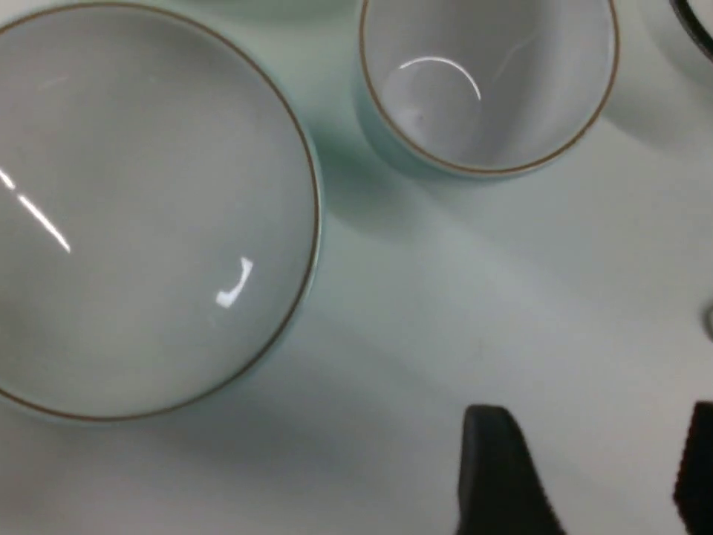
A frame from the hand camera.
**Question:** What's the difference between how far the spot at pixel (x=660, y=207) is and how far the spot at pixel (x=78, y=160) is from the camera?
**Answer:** Around 3.5 cm.

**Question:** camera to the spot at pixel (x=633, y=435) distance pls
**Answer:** Around 26.4 cm.

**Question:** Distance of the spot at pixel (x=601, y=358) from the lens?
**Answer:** Around 26.4 cm.

